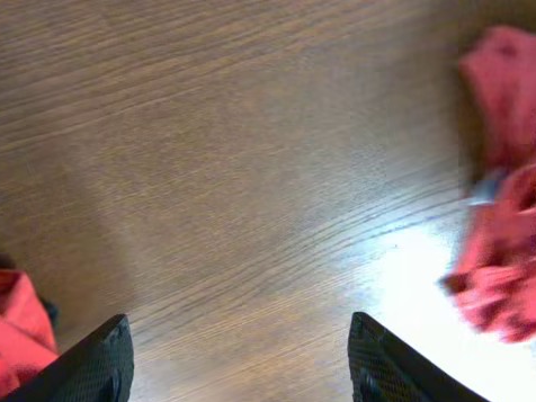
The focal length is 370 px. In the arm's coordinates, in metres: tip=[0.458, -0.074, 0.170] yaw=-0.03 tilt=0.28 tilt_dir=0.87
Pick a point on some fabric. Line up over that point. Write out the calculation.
Fabric: at (526, 277)
Where the gripper would land: (200, 191)
Offset right in the image ≈ 0.290 m
Offset up in the image ≈ -0.086 m
Image right, in the arm's axes = (cos(yaw), sin(yaw)) = (cos(-0.03), sin(-0.03)) = (1.000, -0.030)
Image up, in the arm's axes = (-sin(yaw), cos(yaw)) = (0.030, 1.000)
Move = offset right × image right + offset up × image up = 0.290 × (1.000, -0.030) + (-0.086) × (0.030, 1.000) = (0.287, -0.095) m
Goal = tip + move = (0.458, -0.074) + (0.287, -0.095) = (0.745, -0.169) m
Distance to move = √(0.287² + (-0.095)²) = 0.302 m
Already lined up (within 0.02 m)? 0.302 ≥ 0.02, so no
